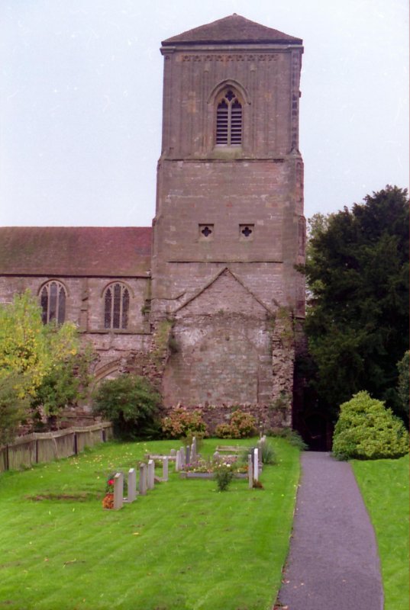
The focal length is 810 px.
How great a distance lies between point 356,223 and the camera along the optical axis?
37.7m

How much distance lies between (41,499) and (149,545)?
19.2 ft

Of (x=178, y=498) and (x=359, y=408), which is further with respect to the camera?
(x=359, y=408)

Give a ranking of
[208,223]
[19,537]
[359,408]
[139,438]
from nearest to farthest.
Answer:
[19,537], [359,408], [139,438], [208,223]

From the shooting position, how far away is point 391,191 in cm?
3678

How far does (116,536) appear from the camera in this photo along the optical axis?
51.6ft

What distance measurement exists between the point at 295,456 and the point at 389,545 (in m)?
14.8

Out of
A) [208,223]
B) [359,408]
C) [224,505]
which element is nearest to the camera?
[224,505]

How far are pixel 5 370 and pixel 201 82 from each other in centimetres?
2248

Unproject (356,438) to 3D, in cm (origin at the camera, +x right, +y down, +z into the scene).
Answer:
(532, 469, 2833)

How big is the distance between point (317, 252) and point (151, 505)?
2255 centimetres

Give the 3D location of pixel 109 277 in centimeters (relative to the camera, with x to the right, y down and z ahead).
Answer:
(-546, -159, 4628)

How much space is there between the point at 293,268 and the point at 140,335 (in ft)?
29.7

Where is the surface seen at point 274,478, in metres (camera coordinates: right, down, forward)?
(2.01, 5.02, 23.38)

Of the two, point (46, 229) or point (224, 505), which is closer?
point (224, 505)

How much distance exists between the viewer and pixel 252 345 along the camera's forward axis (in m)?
41.2

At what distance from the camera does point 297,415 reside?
41.2 metres

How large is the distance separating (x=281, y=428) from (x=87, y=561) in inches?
993

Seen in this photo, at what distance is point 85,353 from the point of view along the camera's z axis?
3906 centimetres

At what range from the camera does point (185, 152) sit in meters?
44.1

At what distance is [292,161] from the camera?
4322cm

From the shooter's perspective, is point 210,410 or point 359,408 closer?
point 359,408

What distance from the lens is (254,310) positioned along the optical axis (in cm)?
4166
